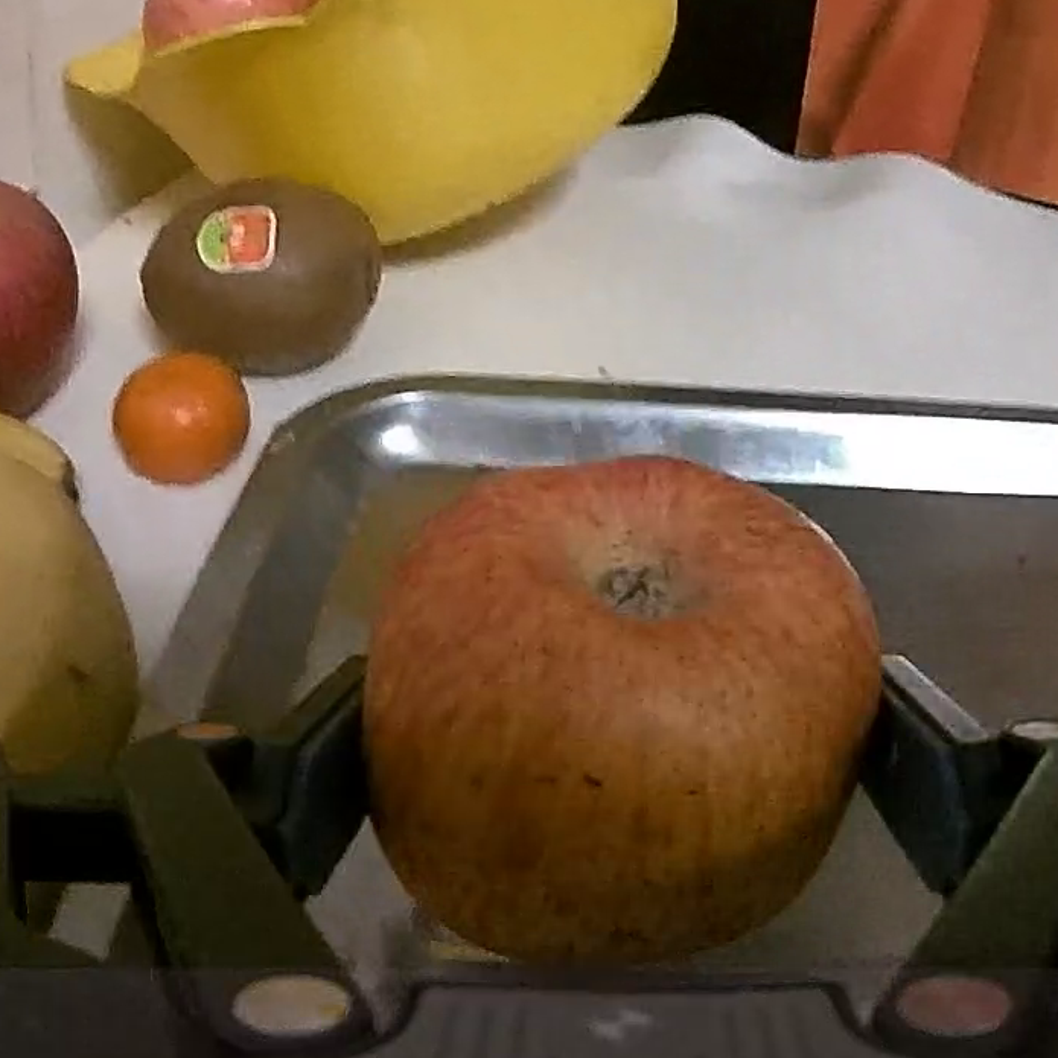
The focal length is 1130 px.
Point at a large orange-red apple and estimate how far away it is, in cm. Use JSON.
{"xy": [626, 670], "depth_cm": 11.4}
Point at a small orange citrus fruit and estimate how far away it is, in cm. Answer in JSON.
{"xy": [186, 402], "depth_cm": 25.1}
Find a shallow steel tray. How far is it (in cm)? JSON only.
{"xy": [997, 533], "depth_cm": 26.1}
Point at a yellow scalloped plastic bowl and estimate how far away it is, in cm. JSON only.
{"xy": [490, 25], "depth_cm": 29.1}
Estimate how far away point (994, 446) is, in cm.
27.6
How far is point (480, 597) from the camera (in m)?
0.122
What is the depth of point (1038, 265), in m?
0.419
